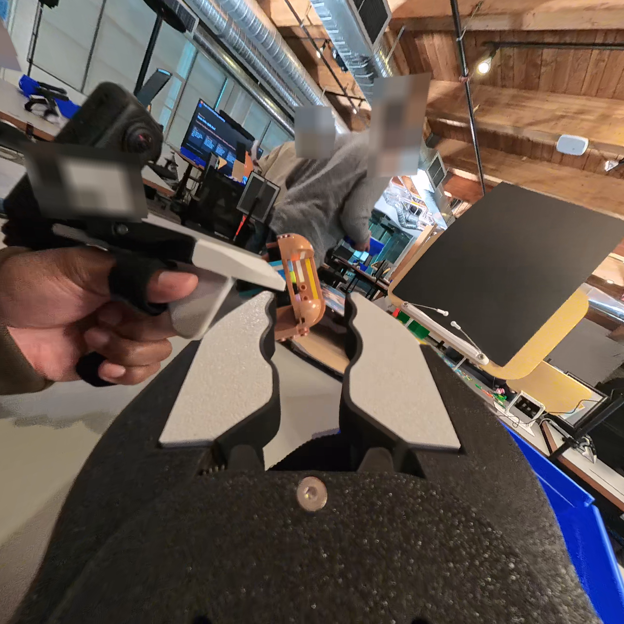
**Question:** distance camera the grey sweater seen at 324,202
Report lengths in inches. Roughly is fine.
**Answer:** 50 in

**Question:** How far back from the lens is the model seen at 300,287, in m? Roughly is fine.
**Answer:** 0.17 m

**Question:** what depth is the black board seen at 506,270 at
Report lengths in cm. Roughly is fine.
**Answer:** 58 cm

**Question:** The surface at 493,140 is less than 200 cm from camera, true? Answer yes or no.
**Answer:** no

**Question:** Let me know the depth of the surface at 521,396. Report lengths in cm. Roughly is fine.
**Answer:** 156 cm

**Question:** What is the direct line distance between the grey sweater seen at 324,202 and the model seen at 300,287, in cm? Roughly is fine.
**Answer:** 121 cm

